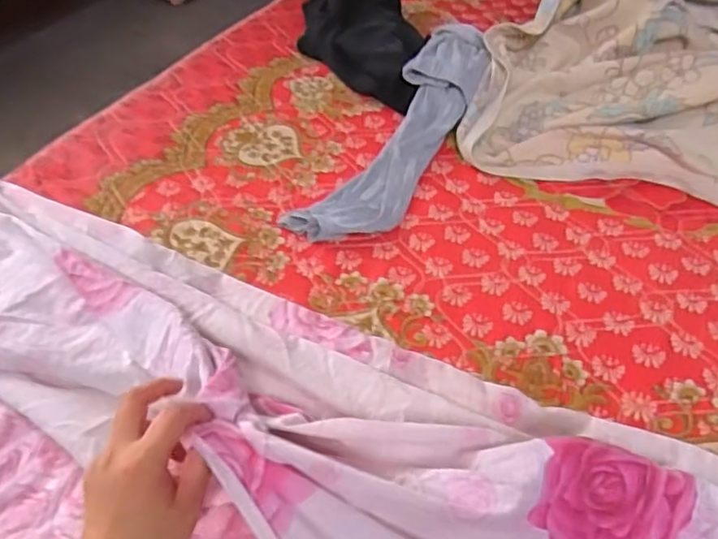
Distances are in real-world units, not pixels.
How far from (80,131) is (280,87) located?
1.056 ft

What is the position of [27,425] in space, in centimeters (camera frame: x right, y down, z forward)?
(-29.3, 13.8, 55.9)

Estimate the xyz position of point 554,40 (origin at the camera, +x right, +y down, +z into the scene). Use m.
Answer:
(0.299, -0.350, 0.970)

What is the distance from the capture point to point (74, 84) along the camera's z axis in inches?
79.93

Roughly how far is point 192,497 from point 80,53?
2.128 m

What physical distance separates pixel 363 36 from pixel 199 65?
0.950 ft

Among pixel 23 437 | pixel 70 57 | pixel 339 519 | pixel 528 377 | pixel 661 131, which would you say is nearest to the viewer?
pixel 339 519

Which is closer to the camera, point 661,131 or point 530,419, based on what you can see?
point 530,419

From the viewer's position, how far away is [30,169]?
86.8 centimetres

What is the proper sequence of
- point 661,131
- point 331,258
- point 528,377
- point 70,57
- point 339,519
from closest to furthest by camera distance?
point 339,519 < point 528,377 < point 331,258 < point 661,131 < point 70,57

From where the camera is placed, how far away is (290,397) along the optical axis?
0.581 meters

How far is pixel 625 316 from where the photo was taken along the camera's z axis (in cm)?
67.6

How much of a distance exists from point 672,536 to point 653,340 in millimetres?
230

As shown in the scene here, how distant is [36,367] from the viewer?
57.8 centimetres

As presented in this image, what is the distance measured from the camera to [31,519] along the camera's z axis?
504mm

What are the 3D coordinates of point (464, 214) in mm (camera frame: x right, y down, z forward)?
(135, -70, 813)

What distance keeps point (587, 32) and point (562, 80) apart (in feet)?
0.302

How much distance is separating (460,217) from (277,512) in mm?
476

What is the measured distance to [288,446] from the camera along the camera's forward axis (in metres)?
0.459

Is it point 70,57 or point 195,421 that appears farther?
point 70,57

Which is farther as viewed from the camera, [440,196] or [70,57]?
[70,57]

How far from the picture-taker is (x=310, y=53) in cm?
114.2

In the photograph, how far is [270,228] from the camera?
2.553ft
